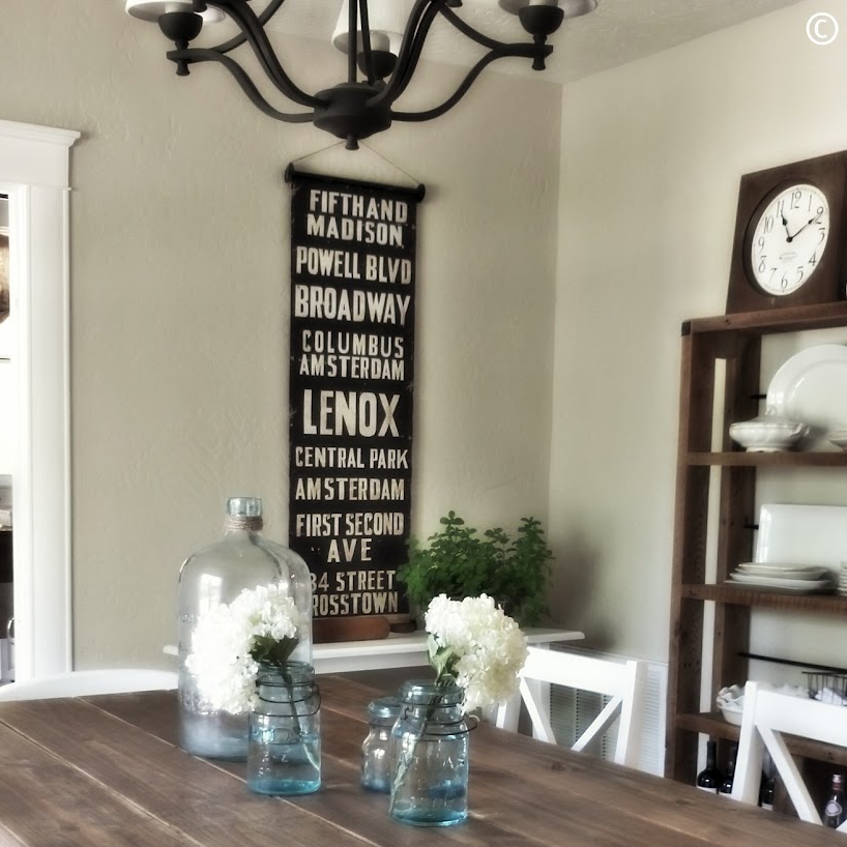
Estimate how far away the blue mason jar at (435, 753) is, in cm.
173.2
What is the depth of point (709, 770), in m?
3.809
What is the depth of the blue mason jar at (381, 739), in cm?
191.0
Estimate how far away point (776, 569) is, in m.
3.492
